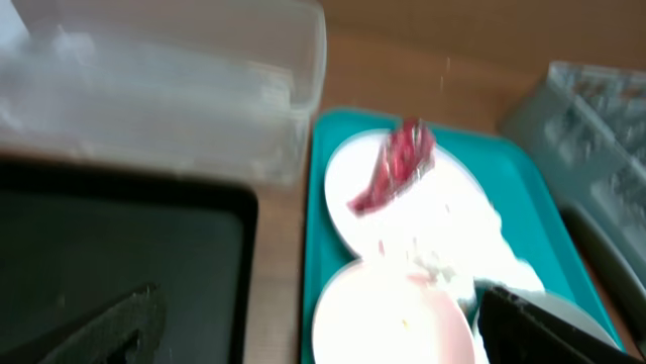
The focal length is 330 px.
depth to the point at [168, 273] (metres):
0.26
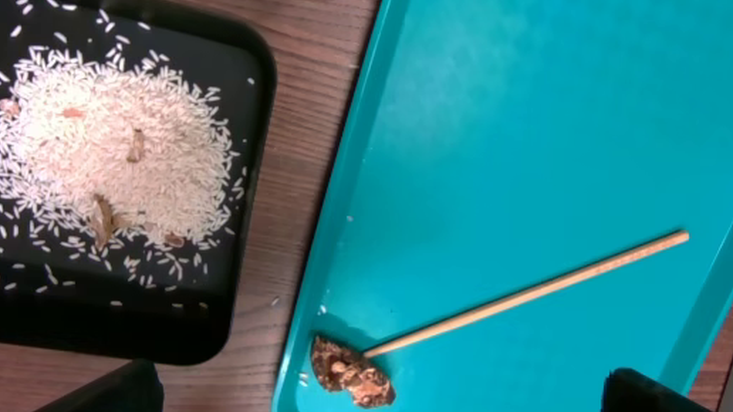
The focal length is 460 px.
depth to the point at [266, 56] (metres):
0.26
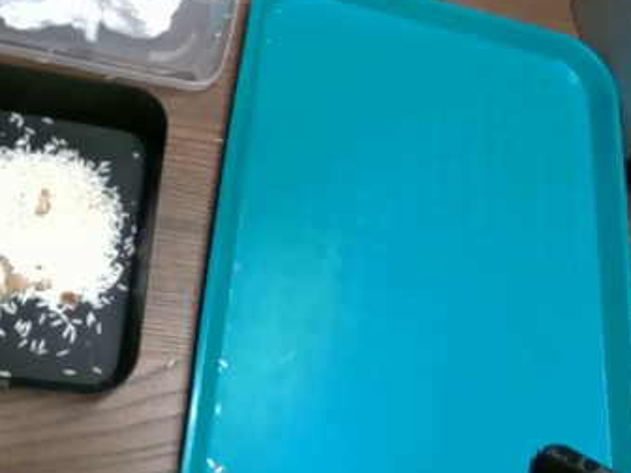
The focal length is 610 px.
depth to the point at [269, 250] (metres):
0.40
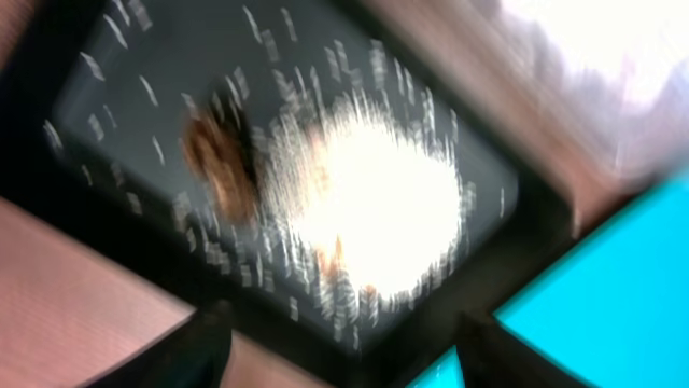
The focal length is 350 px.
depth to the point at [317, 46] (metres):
0.19
